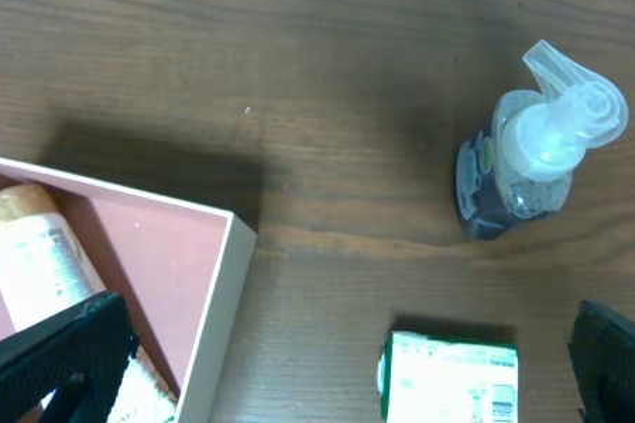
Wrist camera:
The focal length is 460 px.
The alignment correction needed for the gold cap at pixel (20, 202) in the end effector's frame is 222 millimeters to the left and 79 millimeters down.
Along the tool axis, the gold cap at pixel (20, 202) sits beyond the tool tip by 198 millimeters.
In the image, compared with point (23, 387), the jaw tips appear higher.
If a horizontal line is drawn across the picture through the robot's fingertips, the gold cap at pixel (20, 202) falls above it.
